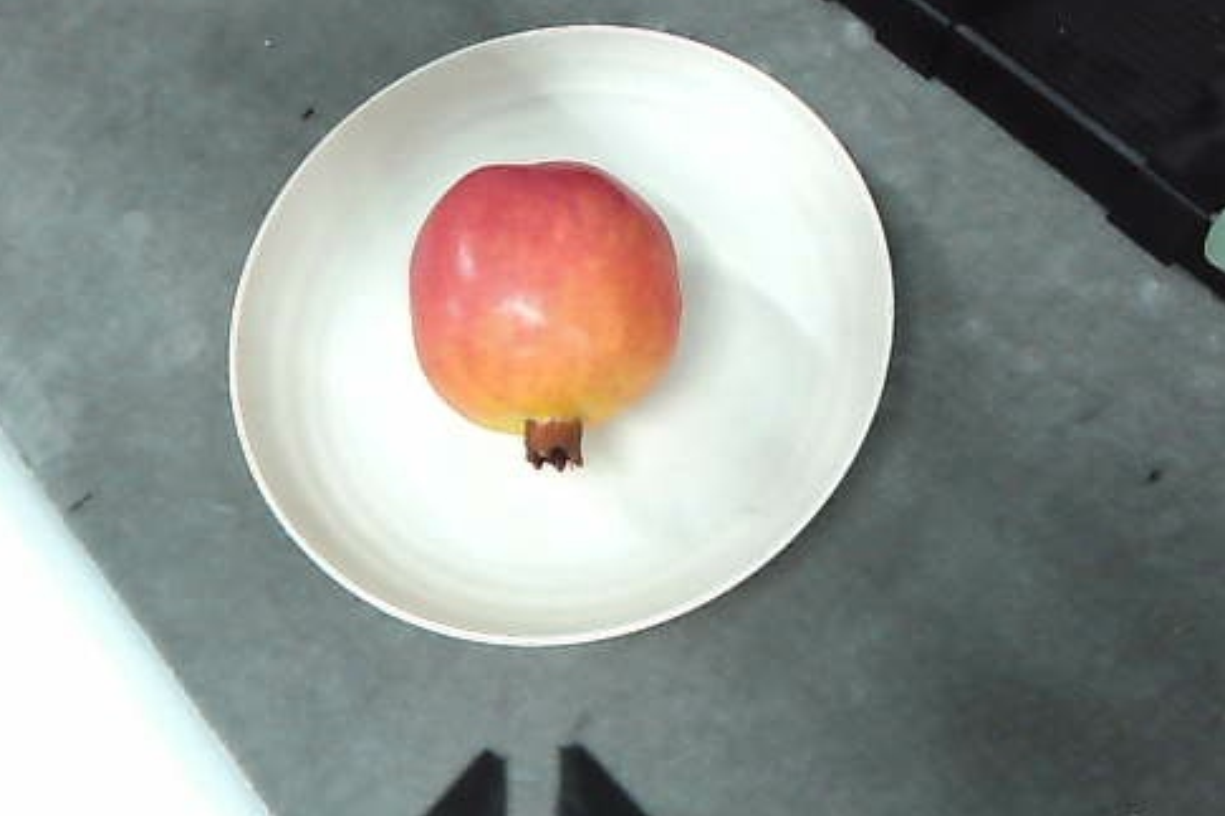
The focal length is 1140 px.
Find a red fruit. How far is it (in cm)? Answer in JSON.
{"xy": [544, 266], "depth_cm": 29.1}
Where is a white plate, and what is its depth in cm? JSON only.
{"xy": [420, 506], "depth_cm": 35.6}
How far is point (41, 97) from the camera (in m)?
0.436
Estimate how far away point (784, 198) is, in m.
0.357
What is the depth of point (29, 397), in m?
0.398
